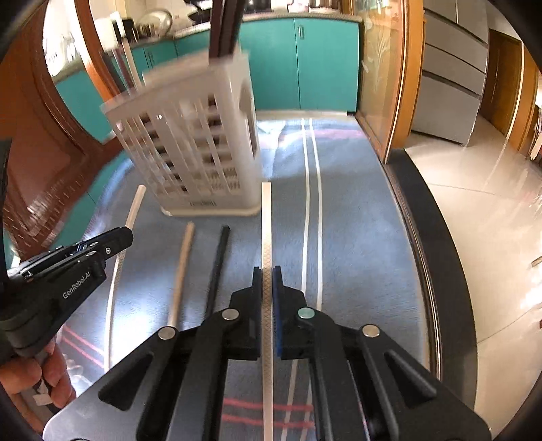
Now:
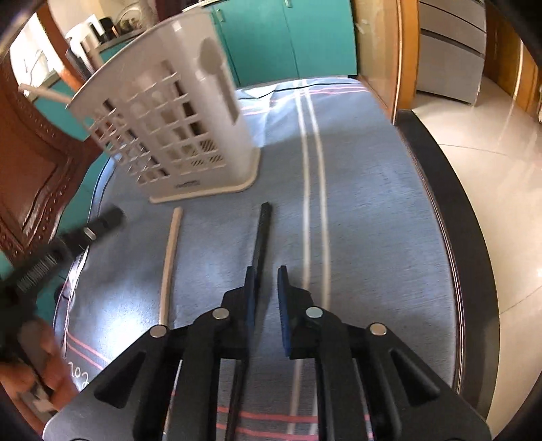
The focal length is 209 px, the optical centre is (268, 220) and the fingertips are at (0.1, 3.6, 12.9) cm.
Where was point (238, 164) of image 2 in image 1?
[252, 193]
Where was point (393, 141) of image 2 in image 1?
[382, 185]
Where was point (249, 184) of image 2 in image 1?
[257, 210]
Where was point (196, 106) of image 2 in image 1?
[228, 139]
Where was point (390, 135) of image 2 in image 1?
[379, 180]
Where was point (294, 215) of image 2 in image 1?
[294, 241]
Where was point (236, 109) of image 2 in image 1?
[256, 144]
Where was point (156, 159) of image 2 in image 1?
[179, 177]
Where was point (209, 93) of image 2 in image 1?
[241, 130]
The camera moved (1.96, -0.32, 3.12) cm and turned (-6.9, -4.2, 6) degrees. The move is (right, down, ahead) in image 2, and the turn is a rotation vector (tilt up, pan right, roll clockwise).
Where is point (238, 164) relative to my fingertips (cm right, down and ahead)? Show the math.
Match in image 1: (252, 193)
Lens distortion: small
Corrected for the turn = (252, 193) rotated by (6.9, 4.2, -6) degrees = (263, 168)
Shift in x = 263 − 238 = 25 px
Pixels from centre = 263 − 268 = -5 px
Depth = (focal length × move right − pixels from centre × move ahead) ÷ shift = (209 × 1.96 − (-5) × 3.12) ÷ 25 = (409.64 − (-15.6)) ÷ 25 = 425.24 ÷ 25 = 17.0 cm
Right of the camera ≈ -2.5 cm
Down from the camera ≈ -4.8 cm
Offset = (right, down, depth) − fingertips = (-2.5, -4.8, 17.0) − (0.1, 3.6, 12.9) = (-2.6, -8.4, 4.1) cm
Between the fingers? no
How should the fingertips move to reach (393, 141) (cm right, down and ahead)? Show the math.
Match in image 1: (382, 185)
Lens distortion: too large to triangulate
Depth ≈ 15.9 cm
Right of the camera ≈ 11.7 cm
Down from the camera ≈ -7.4 cm
Offset = (right, down, depth) − fingertips = (11.7, -7.4, 15.9) − (0.1, 3.6, 12.9) = (11.6, -11.0, 3.0) cm
Between the fingers? no
